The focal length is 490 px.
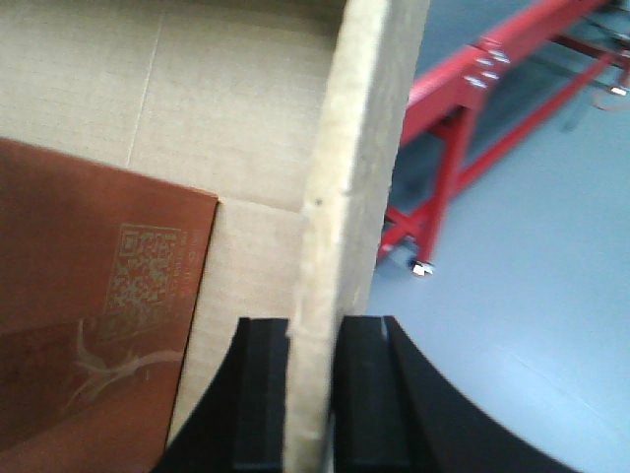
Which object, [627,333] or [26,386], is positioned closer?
[26,386]

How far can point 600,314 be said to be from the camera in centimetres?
107.9

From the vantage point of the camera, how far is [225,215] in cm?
26.3

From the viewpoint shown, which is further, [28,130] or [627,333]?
[627,333]

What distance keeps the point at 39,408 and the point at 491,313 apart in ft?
3.449

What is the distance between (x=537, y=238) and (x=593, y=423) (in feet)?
1.323

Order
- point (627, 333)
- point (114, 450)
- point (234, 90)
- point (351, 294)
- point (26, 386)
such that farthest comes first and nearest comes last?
point (627, 333) → point (234, 90) → point (114, 450) → point (26, 386) → point (351, 294)

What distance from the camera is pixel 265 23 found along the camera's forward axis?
27.3cm

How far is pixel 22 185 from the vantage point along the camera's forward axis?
146mm

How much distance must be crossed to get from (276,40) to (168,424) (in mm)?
217

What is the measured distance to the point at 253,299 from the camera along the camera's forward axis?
0.260m

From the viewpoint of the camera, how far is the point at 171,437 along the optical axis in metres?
0.268

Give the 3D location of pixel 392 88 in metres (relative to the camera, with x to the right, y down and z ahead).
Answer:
(0.022, -0.037, 0.137)

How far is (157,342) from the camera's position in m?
0.235

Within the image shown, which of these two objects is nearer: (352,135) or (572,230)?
(352,135)

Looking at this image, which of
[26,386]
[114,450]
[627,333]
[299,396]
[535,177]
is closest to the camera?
[299,396]

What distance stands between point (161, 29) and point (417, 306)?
977 millimetres

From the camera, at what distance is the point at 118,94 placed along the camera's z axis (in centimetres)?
29.0

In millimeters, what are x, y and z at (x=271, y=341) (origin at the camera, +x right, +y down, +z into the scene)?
(-9, 25, 100)

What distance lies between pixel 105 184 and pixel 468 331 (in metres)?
1.028

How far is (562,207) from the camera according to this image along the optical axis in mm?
1200

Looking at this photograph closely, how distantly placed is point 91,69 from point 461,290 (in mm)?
987

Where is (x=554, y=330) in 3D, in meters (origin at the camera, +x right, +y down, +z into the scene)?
(0.522, 0.240, 1.070)
